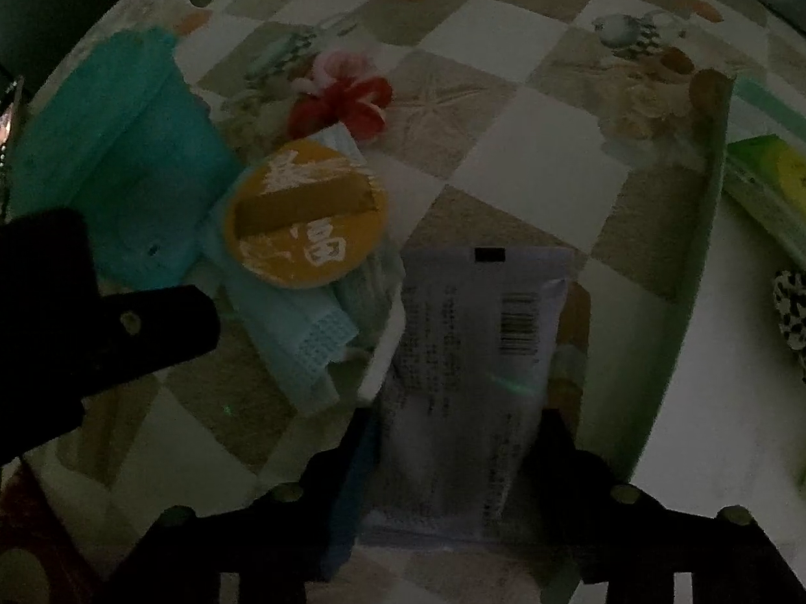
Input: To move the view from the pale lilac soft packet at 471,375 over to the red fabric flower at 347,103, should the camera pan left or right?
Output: left
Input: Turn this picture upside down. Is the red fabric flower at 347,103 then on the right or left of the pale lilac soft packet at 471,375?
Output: right
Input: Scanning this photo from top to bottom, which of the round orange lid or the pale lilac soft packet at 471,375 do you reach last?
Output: the pale lilac soft packet
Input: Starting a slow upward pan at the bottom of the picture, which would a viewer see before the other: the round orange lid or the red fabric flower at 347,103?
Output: the round orange lid
